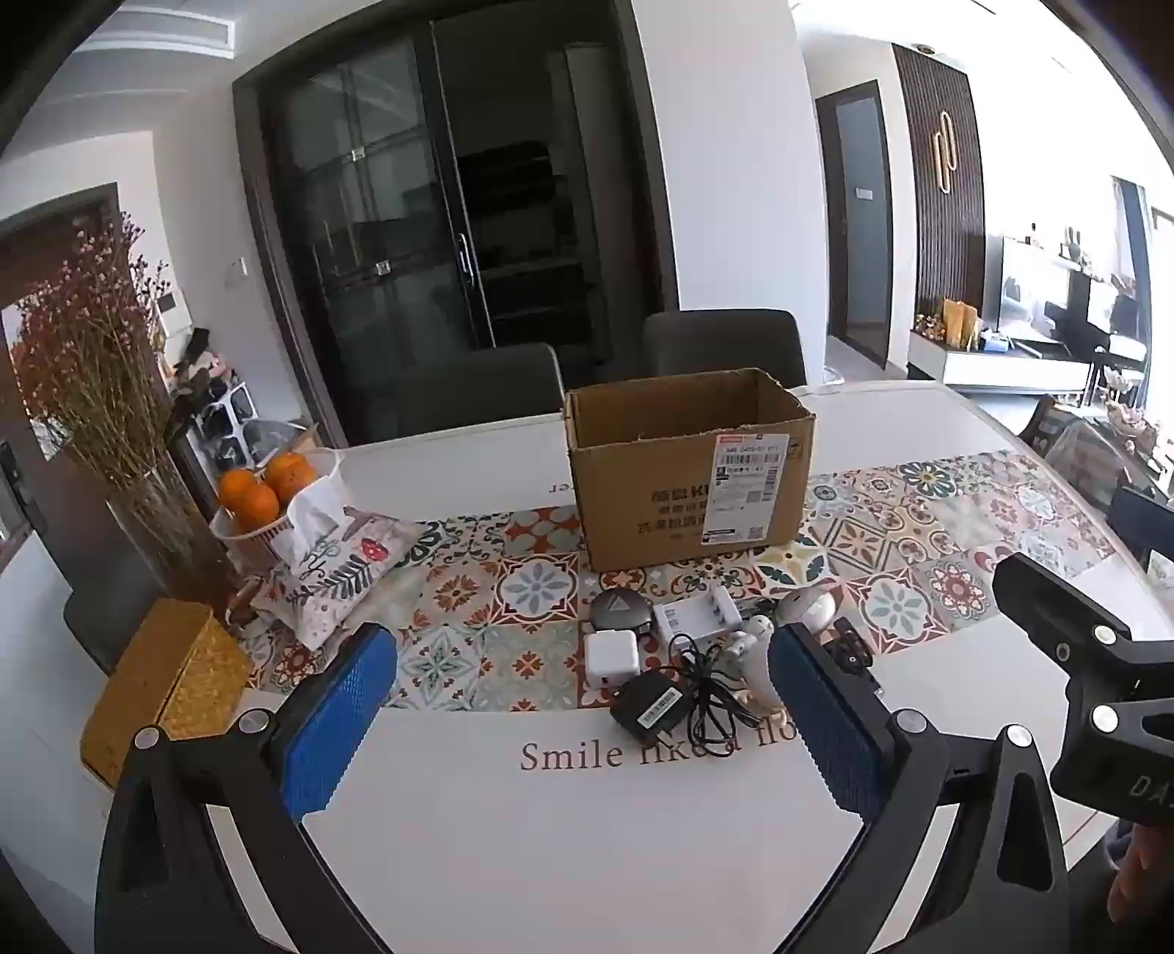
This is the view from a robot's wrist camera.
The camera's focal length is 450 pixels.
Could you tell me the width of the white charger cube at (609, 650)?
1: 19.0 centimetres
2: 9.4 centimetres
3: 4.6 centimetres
3
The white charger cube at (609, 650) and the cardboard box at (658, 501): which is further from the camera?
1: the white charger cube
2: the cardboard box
2
